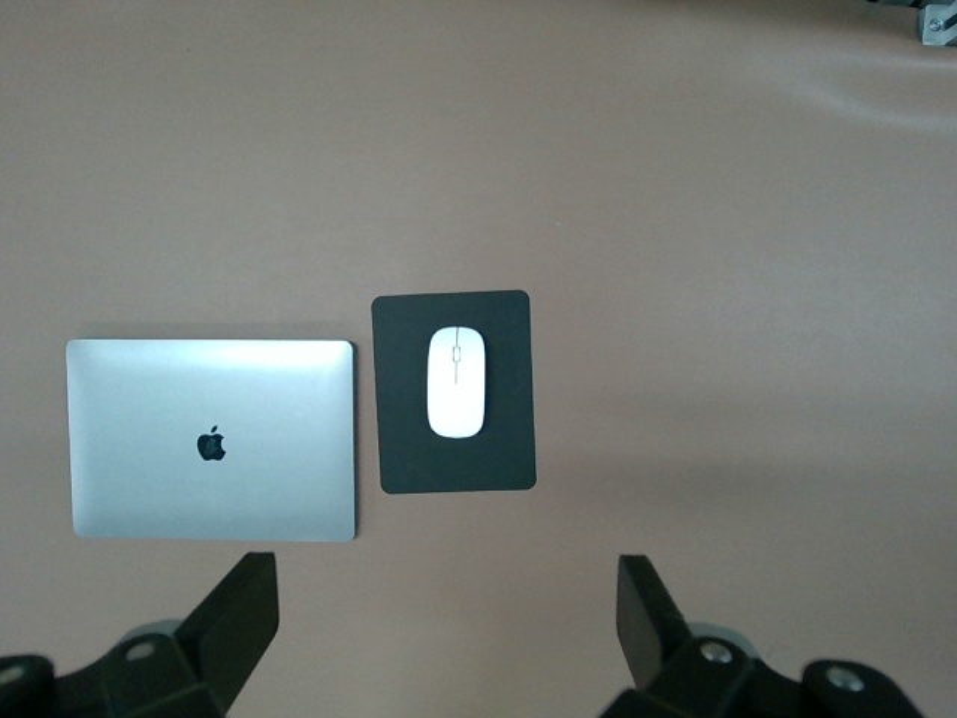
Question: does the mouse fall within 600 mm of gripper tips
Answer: yes

